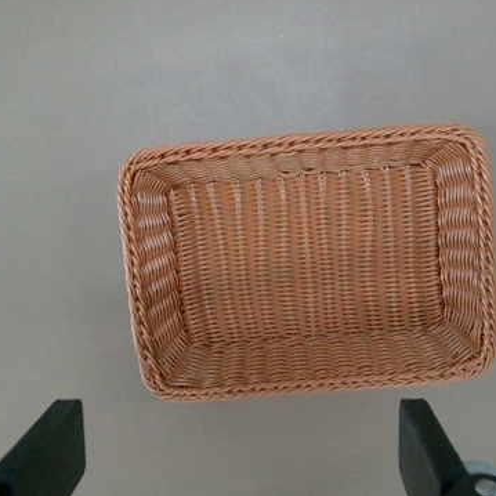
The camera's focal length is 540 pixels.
Q1. How wide is the basket at [297, 261] from the gripper's point of view in millimetres? Return JSON.
A1. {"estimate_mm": 242}

Q2. Please, the length of the basket at [297, 261] in millimetres? Return JSON.
A2. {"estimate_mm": 340}

Q3. Camera-to-basket at [297, 261] range in millimetres? Return JSON.
A3. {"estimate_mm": 559}

